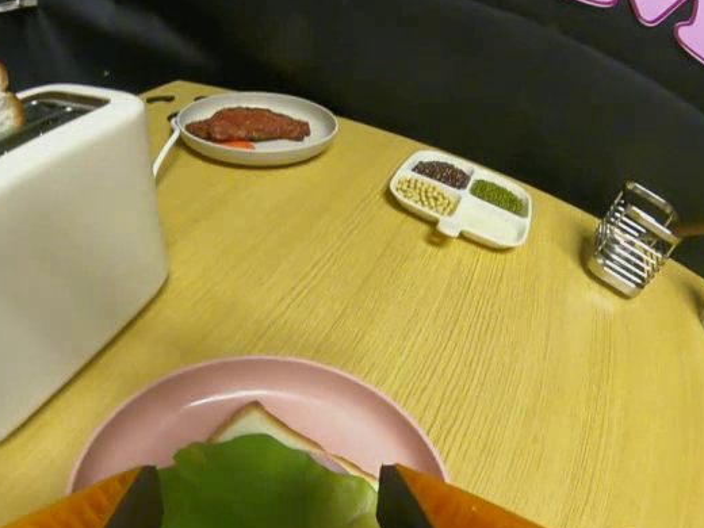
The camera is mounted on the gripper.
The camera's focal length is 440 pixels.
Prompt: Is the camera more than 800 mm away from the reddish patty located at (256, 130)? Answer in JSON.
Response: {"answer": false}

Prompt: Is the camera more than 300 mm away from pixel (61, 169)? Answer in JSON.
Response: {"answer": false}

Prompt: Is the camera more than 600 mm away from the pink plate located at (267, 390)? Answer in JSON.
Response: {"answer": false}

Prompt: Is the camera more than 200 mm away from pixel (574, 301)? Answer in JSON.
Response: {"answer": true}

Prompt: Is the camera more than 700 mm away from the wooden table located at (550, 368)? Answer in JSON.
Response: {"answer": false}

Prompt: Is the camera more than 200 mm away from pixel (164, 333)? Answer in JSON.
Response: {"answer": true}

